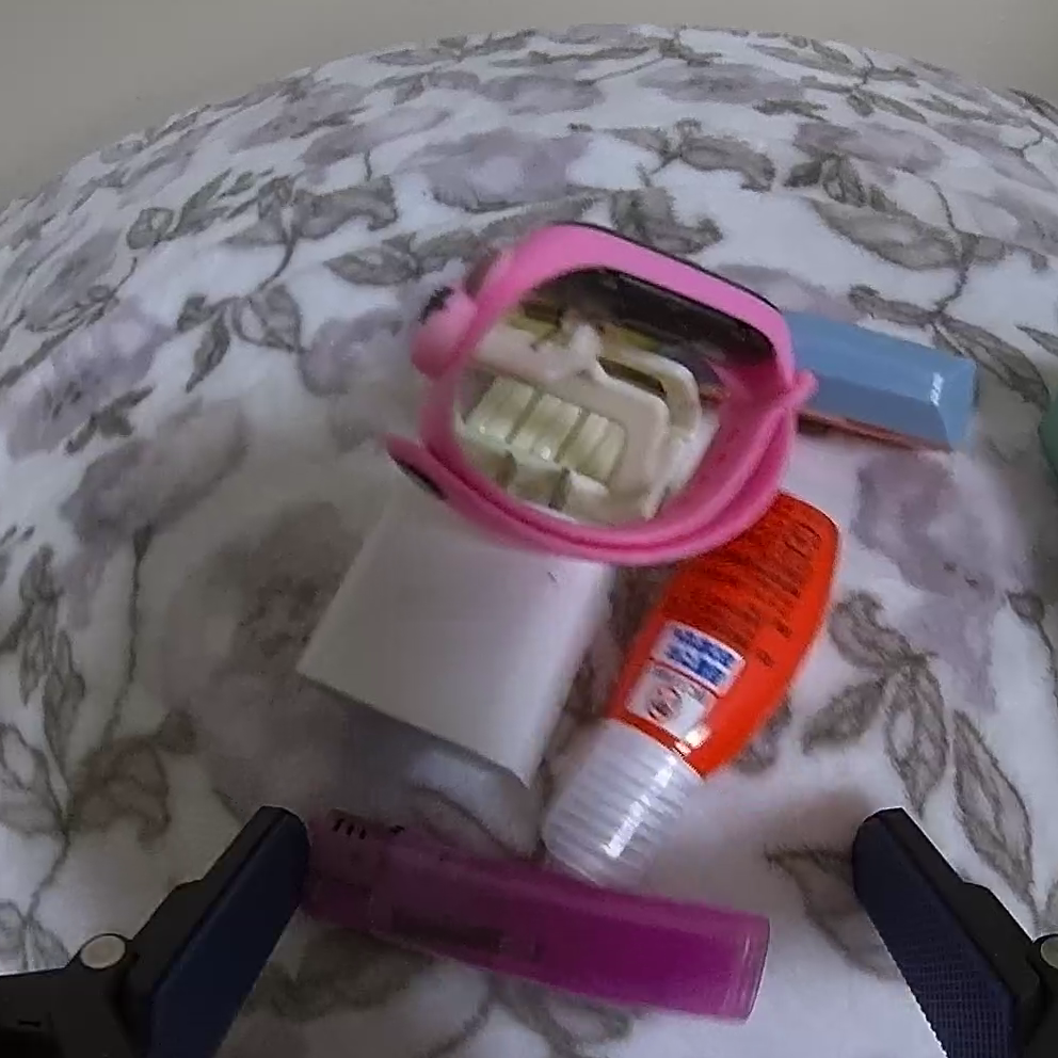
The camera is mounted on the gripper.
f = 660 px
- Is it untrue that the purple lighter @ <388, 882> is not right of the orange tube @ <732, 626>?
= no
- To shift the view from the orange tube @ <732, 626> toward the purple lighter @ <388, 882>, should the camera pan left or right?
= left
